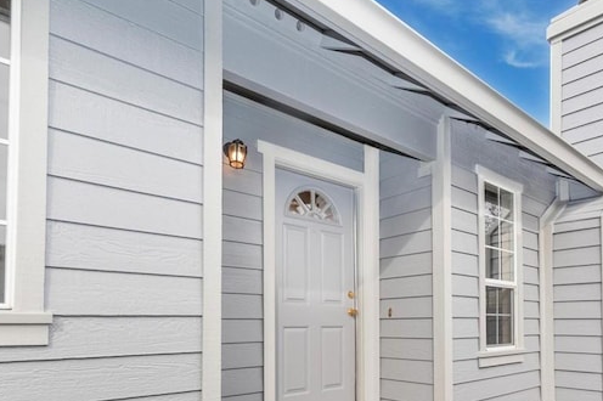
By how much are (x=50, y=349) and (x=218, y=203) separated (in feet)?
2.63

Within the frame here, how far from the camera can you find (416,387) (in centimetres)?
344

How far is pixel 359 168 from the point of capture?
13.0ft

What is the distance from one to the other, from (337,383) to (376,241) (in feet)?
3.83

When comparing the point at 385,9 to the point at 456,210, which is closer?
the point at 385,9

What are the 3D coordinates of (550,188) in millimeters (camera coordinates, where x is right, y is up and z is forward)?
(2580, 120, 4764)

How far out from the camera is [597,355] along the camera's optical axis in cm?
415

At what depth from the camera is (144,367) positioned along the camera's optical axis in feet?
5.72

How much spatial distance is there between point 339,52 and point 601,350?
361 centimetres

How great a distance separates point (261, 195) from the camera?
3.25 m

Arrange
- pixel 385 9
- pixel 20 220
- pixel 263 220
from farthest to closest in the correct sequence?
pixel 263 220 → pixel 385 9 → pixel 20 220

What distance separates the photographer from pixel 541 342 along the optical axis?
172 inches

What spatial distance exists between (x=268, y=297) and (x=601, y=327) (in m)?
3.20

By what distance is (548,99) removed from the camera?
215 inches

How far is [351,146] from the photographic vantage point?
3926 millimetres

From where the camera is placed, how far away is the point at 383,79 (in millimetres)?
3245

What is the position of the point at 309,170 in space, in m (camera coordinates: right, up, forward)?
(0.06, 0.22, 3.59)

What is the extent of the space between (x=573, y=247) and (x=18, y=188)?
4.59 m

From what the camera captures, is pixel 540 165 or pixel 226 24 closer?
pixel 226 24

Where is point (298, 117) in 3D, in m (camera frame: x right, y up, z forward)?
(-0.02, 0.58, 3.34)

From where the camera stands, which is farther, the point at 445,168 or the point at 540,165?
the point at 540,165

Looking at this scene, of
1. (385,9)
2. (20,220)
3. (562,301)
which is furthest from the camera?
(562,301)

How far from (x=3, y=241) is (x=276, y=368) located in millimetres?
2119
